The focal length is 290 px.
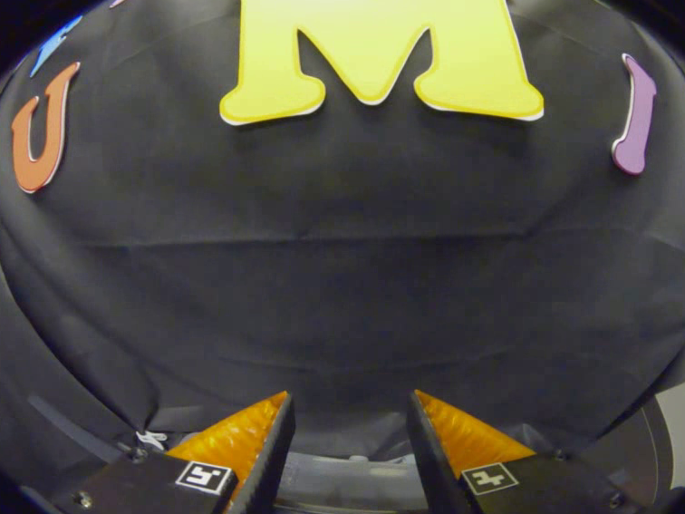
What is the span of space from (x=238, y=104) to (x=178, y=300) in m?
0.380

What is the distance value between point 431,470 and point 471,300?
1.216 feet

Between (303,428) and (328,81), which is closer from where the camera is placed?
(328,81)

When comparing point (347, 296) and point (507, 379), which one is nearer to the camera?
point (347, 296)

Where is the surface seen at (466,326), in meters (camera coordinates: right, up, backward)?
(0.205, -0.130, -0.441)

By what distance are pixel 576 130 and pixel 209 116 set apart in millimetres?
456

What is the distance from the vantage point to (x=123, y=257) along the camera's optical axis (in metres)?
0.409

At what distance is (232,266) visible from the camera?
15.85 inches

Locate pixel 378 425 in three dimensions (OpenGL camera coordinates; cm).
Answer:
(8.6, -48.2, -61.3)

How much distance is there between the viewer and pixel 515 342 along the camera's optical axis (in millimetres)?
458

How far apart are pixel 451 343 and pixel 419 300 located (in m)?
0.138

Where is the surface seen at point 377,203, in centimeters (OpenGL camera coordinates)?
(4.0, 7.2, -33.5)

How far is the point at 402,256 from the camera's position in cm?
37.3

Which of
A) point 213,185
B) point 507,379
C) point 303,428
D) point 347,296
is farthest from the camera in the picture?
point 303,428

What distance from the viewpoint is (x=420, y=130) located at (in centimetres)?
28.1

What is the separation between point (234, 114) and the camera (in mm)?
276

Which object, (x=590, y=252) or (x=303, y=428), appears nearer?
(x=590, y=252)

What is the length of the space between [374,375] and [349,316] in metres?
0.193

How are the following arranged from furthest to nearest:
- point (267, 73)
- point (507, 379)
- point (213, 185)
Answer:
1. point (507, 379)
2. point (213, 185)
3. point (267, 73)

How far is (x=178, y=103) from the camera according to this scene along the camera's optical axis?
10.67 inches

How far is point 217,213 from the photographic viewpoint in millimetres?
355

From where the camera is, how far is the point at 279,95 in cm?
26.4

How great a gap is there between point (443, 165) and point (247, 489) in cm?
34.8
